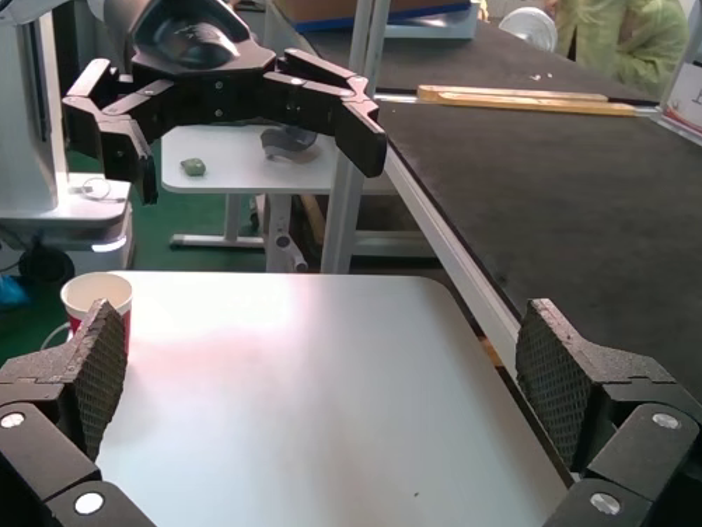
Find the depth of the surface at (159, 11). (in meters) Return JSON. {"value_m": 0.32}
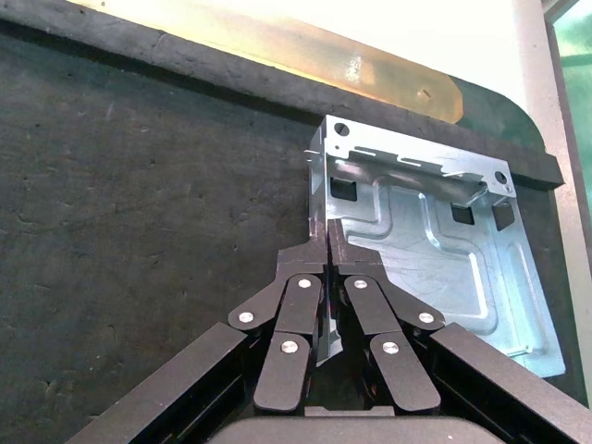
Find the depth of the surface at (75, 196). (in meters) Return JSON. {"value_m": 0.16}
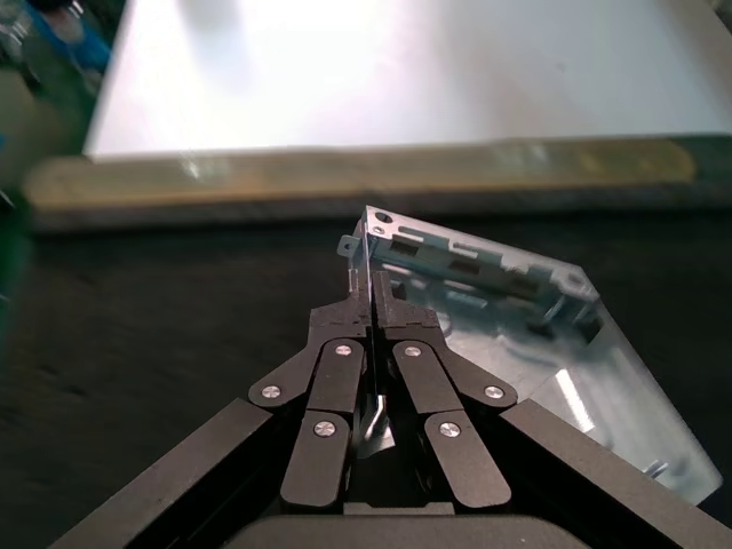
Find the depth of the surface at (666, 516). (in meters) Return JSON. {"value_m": 0.07}
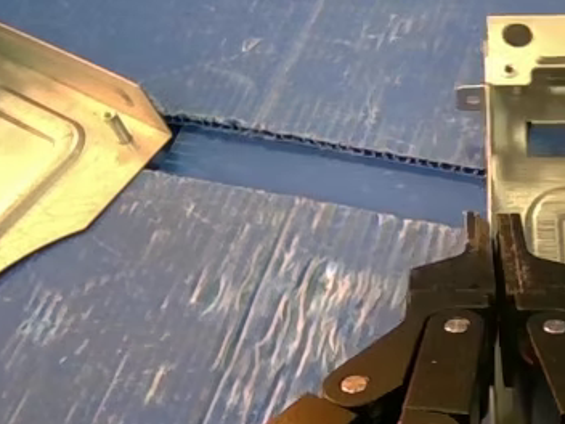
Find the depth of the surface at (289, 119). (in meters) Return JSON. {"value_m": 0.21}
